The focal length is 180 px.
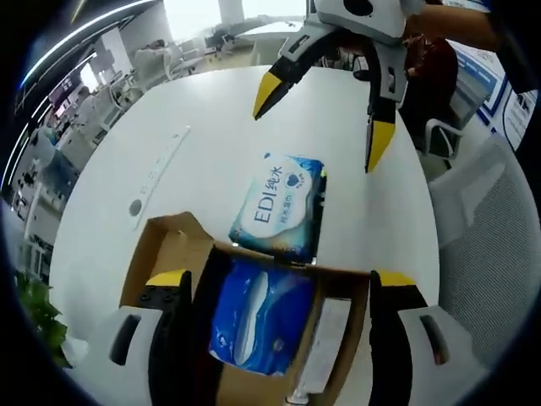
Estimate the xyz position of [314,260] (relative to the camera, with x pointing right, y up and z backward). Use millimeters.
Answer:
(50, -88, -231)

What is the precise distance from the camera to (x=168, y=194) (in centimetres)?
30.7

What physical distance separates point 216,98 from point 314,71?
0.377m

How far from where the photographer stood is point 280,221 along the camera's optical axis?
0.649 ft

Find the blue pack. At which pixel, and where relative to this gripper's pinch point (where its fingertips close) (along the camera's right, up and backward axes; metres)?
(258, 317), offset (-0.017, -0.069, -0.024)

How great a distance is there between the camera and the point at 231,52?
9.723ft

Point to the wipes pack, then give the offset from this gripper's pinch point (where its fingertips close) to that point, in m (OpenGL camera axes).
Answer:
(279, 208), offset (0.004, 0.037, -0.080)

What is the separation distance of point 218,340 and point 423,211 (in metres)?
0.372

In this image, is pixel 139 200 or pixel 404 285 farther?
pixel 139 200

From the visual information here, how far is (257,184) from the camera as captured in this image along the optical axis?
223 millimetres

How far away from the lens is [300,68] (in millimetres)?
132

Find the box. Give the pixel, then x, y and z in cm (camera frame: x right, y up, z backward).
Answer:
[164, 254], at (-17.3, -8.7, -22.3)

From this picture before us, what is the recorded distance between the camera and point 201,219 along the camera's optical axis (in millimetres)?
276

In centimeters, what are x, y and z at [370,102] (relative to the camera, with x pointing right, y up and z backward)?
(8.2, 8.3, -12.8)

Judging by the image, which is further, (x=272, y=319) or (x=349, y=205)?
(x=349, y=205)

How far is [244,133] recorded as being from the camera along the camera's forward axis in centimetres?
37.4

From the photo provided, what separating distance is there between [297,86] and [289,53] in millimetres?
410

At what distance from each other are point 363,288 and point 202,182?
0.305 metres

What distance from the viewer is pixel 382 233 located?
0.243 metres

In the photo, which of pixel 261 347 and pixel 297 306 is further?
pixel 297 306
